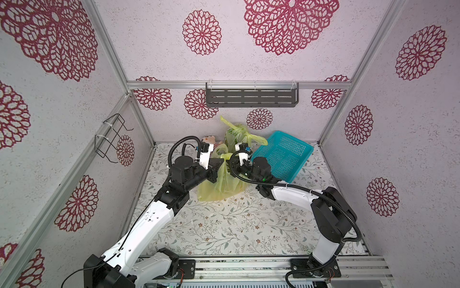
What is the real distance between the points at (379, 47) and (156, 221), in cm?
113.5
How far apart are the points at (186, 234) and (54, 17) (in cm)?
93.0
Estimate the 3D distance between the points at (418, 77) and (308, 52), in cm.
42.2
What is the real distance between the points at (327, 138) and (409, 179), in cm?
59.3
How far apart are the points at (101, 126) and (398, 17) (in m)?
1.308
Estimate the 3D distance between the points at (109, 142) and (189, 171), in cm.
47.7
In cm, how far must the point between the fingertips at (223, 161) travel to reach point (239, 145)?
9.2
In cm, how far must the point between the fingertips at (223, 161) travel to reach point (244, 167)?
9.5
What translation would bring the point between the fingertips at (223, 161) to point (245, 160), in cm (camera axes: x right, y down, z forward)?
9.1, -0.2, 2.9
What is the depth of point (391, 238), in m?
0.748
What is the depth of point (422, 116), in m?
0.626
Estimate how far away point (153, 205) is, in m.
0.506
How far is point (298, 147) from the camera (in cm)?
113.0
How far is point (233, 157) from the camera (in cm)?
76.8
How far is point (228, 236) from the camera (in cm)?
84.6
